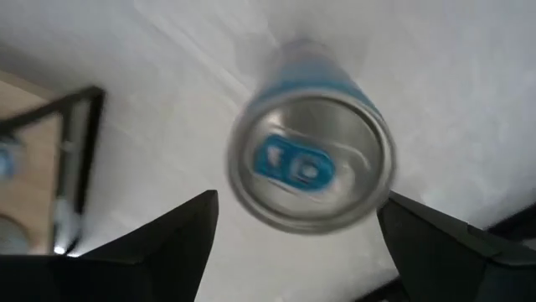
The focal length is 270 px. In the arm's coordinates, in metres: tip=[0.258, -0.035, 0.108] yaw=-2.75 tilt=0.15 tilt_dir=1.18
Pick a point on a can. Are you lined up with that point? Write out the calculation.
Can: pixel (311, 164)
Spot straight below the gripper: (295, 200)
Offset right in the picture ≈ 0.004 m
Offset up in the picture ≈ 0.025 m
Picture right, in the arm's axes = (cos(yaw), sin(yaw)) = (cos(-2.75), sin(-2.75)) = (-0.924, -0.382)
Picture up, in the arm's axes = (-sin(yaw), cos(yaw)) = (0.382, -0.924)
Move = offset right * picture right + offset up * picture up = 0.004 * (-0.924, -0.382) + 0.025 * (0.382, -0.924) = (0.006, -0.025) m
New position = tip + move = (0.258, -0.035) + (0.006, -0.025) = (0.264, -0.060) m
Distance to move = sqrt(0.006^2 + (-0.025)^2) = 0.026 m
Lined up (within 0.02 m)? 0.026 >= 0.02, so no
